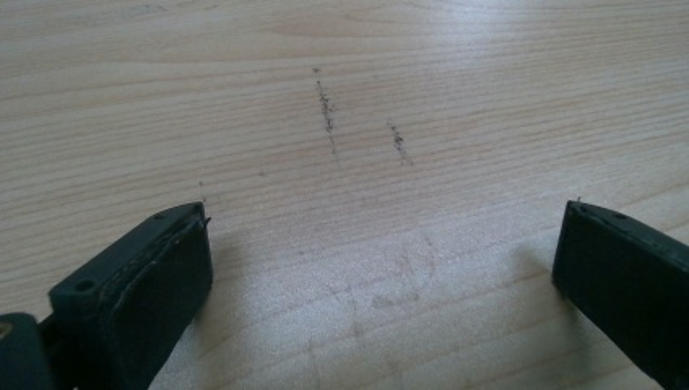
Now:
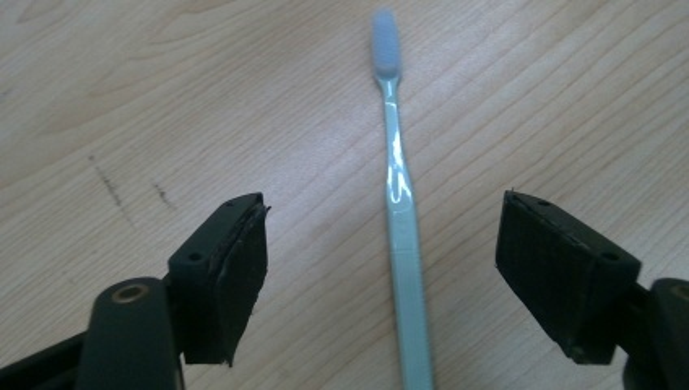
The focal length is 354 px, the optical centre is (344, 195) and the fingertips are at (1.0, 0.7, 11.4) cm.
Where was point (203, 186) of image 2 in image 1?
[466, 150]
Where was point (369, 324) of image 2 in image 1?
out of view
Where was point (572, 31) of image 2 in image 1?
out of view
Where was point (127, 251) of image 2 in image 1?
[314, 191]
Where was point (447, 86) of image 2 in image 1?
out of view
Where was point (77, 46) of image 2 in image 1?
out of view
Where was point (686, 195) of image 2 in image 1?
out of view
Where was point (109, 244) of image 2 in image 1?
[290, 172]
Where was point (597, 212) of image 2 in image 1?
out of view
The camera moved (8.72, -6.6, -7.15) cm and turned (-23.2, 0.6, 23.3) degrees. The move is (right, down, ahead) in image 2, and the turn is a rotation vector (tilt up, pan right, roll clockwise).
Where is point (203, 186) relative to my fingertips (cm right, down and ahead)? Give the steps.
Same point in image 1: (466, 150)
Lens distortion: small
With the camera's turn undone = (466, 150) rotated by (23.2, -0.6, -23.3) degrees = (418, -65)
Disparity in y = -65 - 186 = -251 px
Pixels from centre = -65 - 195 = -260 px
Depth = (focal length * move down - pixels from centre * move ahead) / disparity = (354 * (-6.6) - (-260) * (-7.15)) / (-251) = (-2336.4 - 1859) / (-251) = -4195.4 / (-251) = 16.7 cm
Right of the camera = (x - centre x) * depth / focal length = (203 - 344) * 16.7 / 354 = -6.7 cm
Down from the camera = (y - centre y) * depth / focal length = (186 - 195) * 16.7 / 354 = -0.4 cm
Offset = (right, down, depth) - fingertips = (-6.7, -0.4, 16.7) - (1.0, 0.7, 11.4) = (-7.7, -1.1, 5.3) cm
Between the fingers? no
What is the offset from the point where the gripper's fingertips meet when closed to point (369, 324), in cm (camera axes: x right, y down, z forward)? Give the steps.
Same point in image 1: out of view, so can't triangulate
Depth by eye ~ 15.8 cm
Right of the camera = (x - centre x) * depth / focal length = (369 - 344) * 15.8 / 354 = 1.1 cm
Down from the camera = (y - centre y) * depth / focal length = (324 - 195) * 15.8 / 354 = 5.8 cm
Offset = (right, down, depth) - fingertips = (1.1, 5.8, 15.8) - (1.0, 0.7, 11.4) = (0.1, 5.1, 4.4) cm
Between the fingers? no
